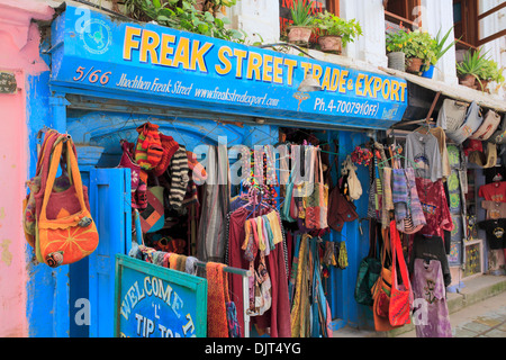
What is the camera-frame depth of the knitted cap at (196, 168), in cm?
492.2
